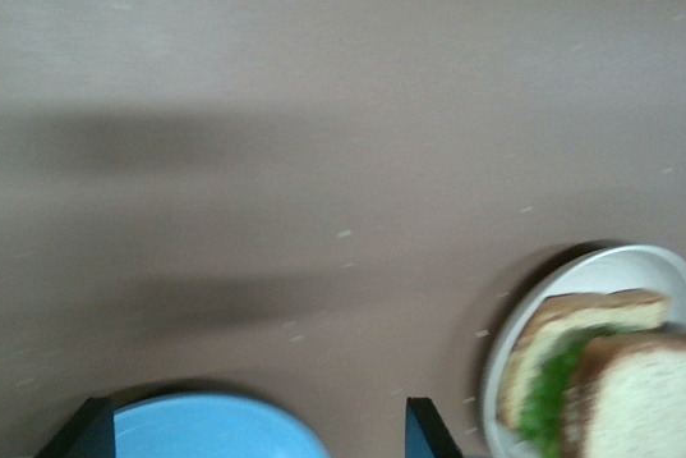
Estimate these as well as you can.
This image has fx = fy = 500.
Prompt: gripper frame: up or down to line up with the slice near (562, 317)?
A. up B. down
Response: B

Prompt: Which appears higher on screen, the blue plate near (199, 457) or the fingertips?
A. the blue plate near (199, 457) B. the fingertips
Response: B

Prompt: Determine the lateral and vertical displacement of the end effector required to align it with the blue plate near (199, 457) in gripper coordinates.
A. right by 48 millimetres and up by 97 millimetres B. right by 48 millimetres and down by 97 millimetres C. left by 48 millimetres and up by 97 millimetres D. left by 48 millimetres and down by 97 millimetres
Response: D

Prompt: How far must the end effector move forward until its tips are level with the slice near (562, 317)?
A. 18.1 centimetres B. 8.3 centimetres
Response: A

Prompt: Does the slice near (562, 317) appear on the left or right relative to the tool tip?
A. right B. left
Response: A

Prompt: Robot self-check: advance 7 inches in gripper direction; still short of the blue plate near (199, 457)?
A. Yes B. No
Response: B

